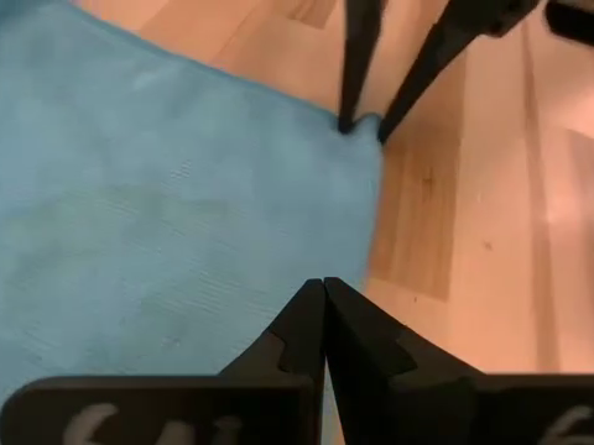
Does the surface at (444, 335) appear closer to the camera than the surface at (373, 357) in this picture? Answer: No.
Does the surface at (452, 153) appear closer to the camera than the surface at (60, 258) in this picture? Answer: No.
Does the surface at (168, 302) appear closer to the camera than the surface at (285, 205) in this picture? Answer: Yes.
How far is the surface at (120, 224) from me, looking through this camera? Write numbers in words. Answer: Six inches.
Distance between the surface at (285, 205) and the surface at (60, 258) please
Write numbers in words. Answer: Three inches.
